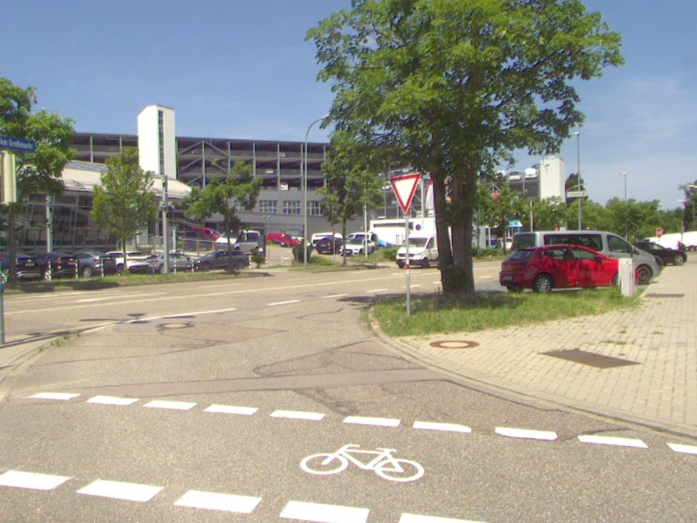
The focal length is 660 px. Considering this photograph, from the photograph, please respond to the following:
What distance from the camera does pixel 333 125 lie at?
17887 millimetres

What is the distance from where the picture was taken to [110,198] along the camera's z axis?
33170 millimetres

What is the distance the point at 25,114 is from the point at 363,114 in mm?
16146

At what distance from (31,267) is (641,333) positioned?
29.2 m

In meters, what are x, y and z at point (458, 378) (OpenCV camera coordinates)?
(1.35, 1.41, 8.46)

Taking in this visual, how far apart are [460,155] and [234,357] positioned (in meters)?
7.43

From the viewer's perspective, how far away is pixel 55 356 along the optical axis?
9332mm

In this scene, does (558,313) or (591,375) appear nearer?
(591,375)

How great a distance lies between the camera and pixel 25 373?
8.20 metres

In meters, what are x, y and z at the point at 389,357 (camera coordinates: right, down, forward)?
(0.59, 1.37, 9.99)

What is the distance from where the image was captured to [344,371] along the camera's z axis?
28.2 ft

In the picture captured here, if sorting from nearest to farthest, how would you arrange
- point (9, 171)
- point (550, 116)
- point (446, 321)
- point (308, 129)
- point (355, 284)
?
point (9, 171) < point (446, 321) < point (550, 116) < point (355, 284) < point (308, 129)

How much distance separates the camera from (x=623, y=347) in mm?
10206

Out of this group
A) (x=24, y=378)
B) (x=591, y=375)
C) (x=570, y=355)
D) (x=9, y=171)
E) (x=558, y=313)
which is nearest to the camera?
(x=24, y=378)

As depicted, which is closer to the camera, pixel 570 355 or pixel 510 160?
pixel 570 355

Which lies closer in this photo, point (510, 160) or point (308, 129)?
point (510, 160)

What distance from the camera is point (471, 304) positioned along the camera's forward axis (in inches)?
597

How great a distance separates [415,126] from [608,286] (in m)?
8.14

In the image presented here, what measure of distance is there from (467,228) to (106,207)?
24.2m

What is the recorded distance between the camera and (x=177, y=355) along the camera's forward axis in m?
9.63

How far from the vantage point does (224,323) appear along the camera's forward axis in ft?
44.8

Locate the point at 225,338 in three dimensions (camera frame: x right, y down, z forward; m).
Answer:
(-2.23, 1.34, 11.70)

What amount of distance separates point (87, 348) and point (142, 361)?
1743mm
